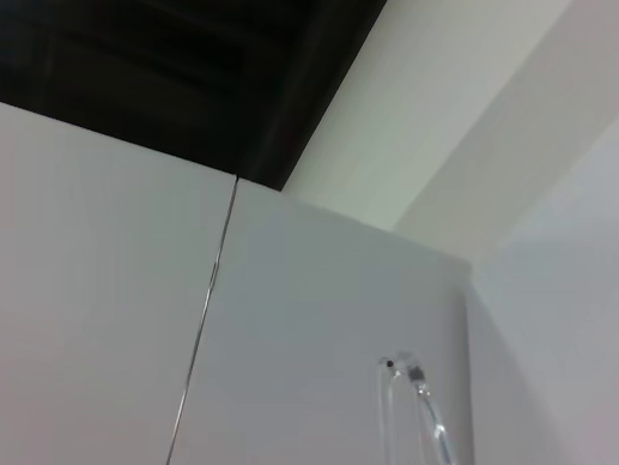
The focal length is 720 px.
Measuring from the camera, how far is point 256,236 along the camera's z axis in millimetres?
1019

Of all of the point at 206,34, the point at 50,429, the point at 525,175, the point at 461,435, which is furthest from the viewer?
the point at 206,34

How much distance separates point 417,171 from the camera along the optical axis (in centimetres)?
182.5

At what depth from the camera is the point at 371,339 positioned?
1.005m

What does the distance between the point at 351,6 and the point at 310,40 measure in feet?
0.969

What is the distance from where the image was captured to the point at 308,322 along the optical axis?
981 millimetres

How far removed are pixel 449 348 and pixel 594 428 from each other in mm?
318

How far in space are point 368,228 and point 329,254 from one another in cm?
8.7

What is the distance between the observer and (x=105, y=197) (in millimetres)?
960

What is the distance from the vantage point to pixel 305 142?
3445 mm

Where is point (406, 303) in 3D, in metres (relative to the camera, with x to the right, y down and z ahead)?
(0.140, 0.103, 1.058)

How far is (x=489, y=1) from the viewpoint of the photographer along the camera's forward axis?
170.7 cm

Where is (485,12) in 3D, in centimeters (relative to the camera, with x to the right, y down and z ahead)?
(41.2, -51.5, 170.6)

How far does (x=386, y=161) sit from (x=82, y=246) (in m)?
1.300

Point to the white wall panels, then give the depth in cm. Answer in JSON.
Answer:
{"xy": [70, 320], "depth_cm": 86.0}

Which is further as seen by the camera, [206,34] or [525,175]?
[206,34]

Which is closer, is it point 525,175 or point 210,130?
point 525,175

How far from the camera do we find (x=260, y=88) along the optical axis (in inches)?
137.86
